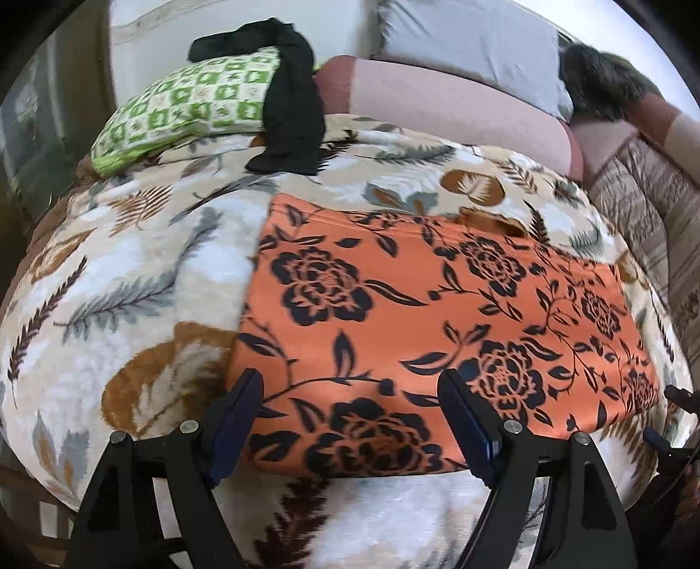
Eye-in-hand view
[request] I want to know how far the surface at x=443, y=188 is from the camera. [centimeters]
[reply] Approximately 39.5cm
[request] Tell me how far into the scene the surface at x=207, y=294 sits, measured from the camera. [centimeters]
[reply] Approximately 19.4cm
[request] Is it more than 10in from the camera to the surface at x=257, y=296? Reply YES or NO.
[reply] NO
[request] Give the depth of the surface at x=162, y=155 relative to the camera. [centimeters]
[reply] Approximately 39.2cm
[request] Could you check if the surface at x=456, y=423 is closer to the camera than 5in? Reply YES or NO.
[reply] YES
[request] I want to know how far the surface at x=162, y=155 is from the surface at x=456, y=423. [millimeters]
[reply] Approximately 625mm
